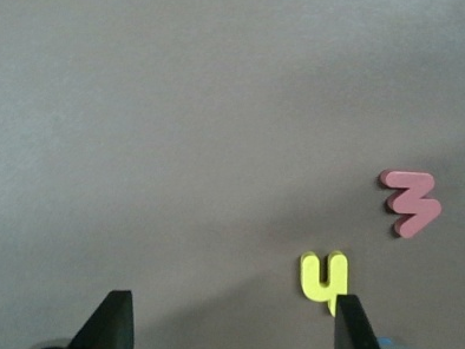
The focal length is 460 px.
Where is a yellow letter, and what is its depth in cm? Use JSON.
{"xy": [322, 291], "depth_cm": 23.3}
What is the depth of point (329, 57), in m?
0.227
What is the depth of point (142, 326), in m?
0.236
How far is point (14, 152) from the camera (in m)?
0.223
